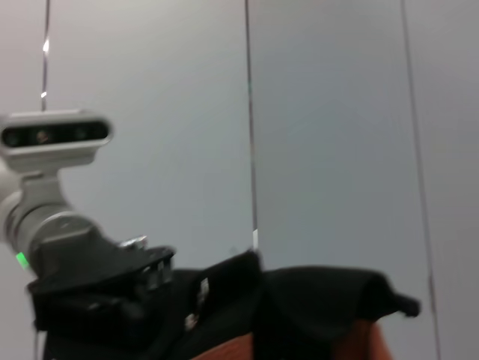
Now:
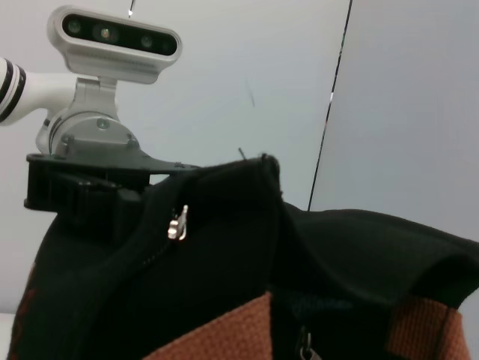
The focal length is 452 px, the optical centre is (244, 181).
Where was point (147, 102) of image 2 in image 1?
[85, 178]
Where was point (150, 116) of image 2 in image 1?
[91, 191]
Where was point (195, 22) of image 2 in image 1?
[118, 95]
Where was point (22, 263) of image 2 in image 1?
out of view
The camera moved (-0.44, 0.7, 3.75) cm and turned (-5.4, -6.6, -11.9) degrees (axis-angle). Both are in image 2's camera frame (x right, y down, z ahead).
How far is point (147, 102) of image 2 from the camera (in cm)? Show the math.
Same point in image 1: (85, 178)
Lens distortion: small
Corrected for the turn = (85, 178) rotated by (5.4, 6.6, 11.9) degrees = (148, 110)
Parallax in y = 110 - 102 = 8 px, too small to triangulate
Estimated depth ≈ 75.4 cm
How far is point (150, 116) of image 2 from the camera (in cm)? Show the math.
Same point in image 1: (91, 191)
Lens distortion: small
Corrected for the turn = (91, 191) rotated by (5.4, 6.6, 11.9) degrees = (152, 123)
Parallax in y = 123 - 116 = 7 px, too small to triangulate
Estimated depth ≈ 75.7 cm
